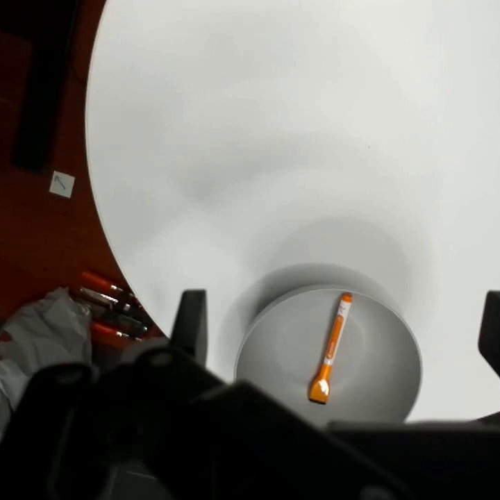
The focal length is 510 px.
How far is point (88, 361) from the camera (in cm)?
130.8
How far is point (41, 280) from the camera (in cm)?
129.1
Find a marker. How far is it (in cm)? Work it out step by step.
Location: (333, 340)
Edge pixels: (316, 402), (344, 294)
Size in pixels = √((344 − 316)² + (402 − 294)²) = 112 px
True size ≈ 11.2 cm
Distance from the camera = focal length × true size / size in pixels = 510 × 11.2 / 112 = 51.0 cm
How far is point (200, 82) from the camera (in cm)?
45.3
